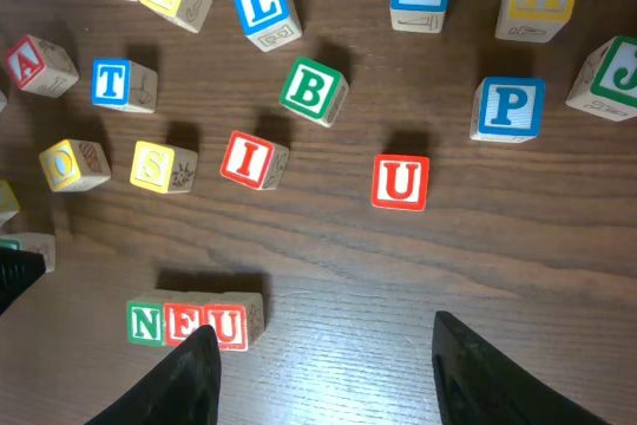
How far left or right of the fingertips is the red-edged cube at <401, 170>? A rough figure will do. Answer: Right: 0.05 metres
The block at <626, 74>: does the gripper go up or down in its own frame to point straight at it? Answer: Up
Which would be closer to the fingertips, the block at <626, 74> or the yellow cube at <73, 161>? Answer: The block
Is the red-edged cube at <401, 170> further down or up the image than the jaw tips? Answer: Up
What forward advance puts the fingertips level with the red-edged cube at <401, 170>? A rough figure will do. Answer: 0.13 metres
